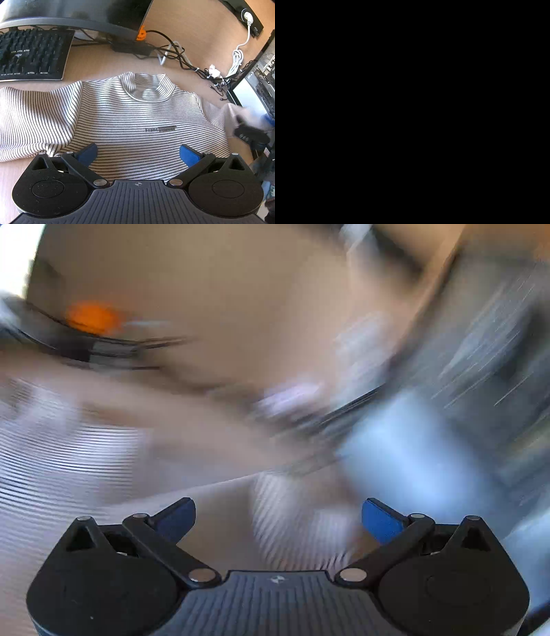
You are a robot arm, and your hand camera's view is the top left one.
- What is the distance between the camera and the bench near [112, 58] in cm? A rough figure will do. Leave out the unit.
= 28
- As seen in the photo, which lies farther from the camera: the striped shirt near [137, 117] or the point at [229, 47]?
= point at [229, 47]
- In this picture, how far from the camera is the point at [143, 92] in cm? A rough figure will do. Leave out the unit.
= 23
